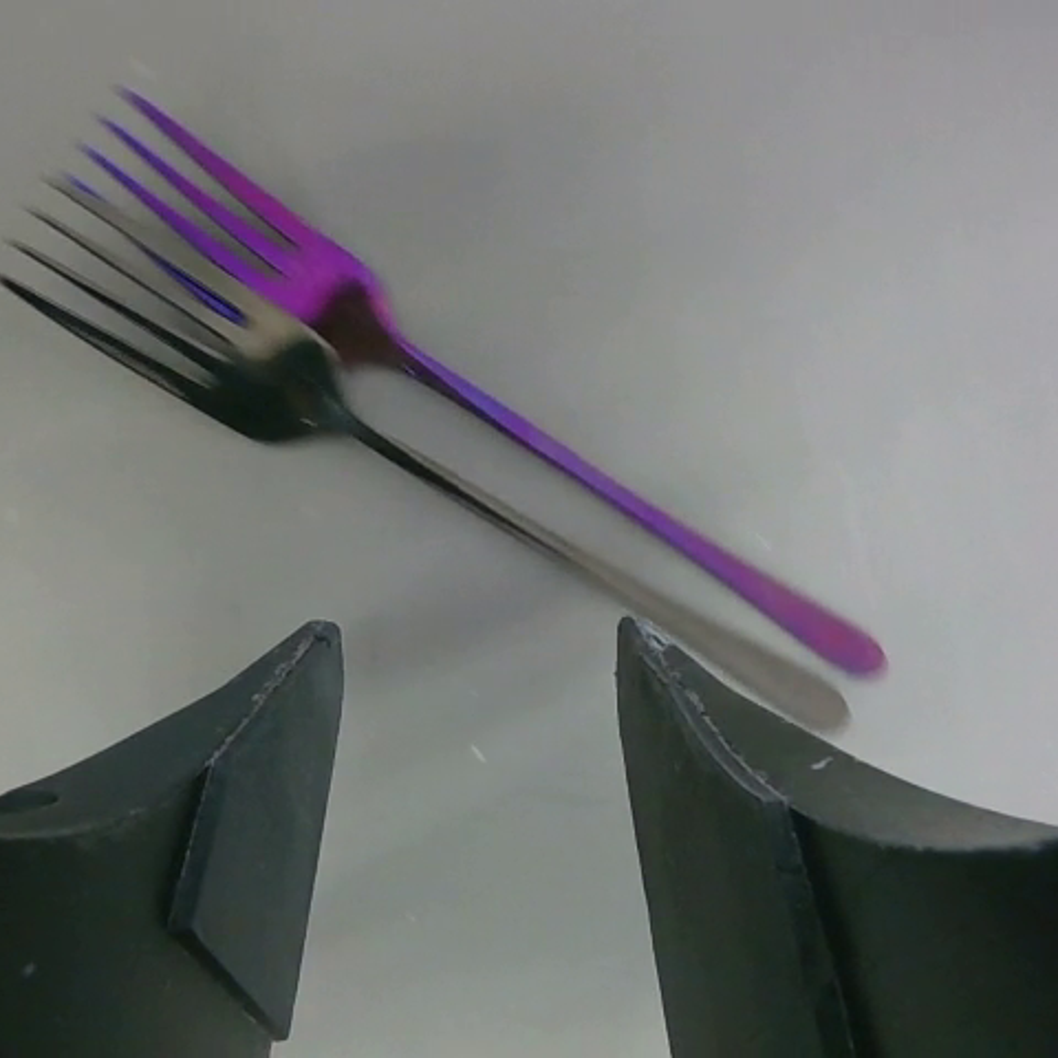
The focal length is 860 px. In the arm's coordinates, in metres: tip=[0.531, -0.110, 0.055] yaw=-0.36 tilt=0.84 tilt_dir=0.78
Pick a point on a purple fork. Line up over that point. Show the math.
Purple fork: at (294, 265)
Spot straight below the gripper: (411, 605)
Error right in the picture: about -0.023 m
Error up in the picture: about 0.067 m
Picture right, in the arm's axes = (cos(yaw), sin(yaw)) = (cos(-0.36), sin(-0.36)) = (0.936, -0.352)
Picture up, in the arm's axes = (-sin(yaw), cos(yaw)) = (0.352, 0.936)
Move = error right * picture right + error up * picture up = -0.023 * (0.936, -0.352) + 0.067 * (0.352, 0.936) = (0.002, 0.071) m
New position = tip + move = (0.531, -0.110) + (0.002, 0.071) = (0.533, -0.039) m
Length of the move = sqrt(0.002^2 + 0.071^2) = 0.071 m
Lined up already (within 0.02 m)? 0.071 >= 0.02, so no
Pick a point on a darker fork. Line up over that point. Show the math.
Darker fork: at (261, 375)
Spot straight below the gripper: (411, 605)
Error right in the picture: about -0.029 m
Error up in the picture: about 0.047 m
Picture right, in the arm's axes = (cos(yaw), sin(yaw)) = (cos(-0.36), sin(-0.36)) = (0.936, -0.352)
Picture up, in the arm's axes = (-sin(yaw), cos(yaw)) = (0.352, 0.936)
Move = error right * picture right + error up * picture up = -0.029 * (0.936, -0.352) + 0.047 * (0.352, 0.936) = (-0.011, 0.054) m
New position = tip + move = (0.531, -0.110) + (-0.011, 0.054) = (0.520, -0.056) m
Length of the move = sqrt((-0.011)^2 + 0.054^2) = 0.055 m
Lined up already (within 0.02 m)? 0.055 >= 0.02, so no
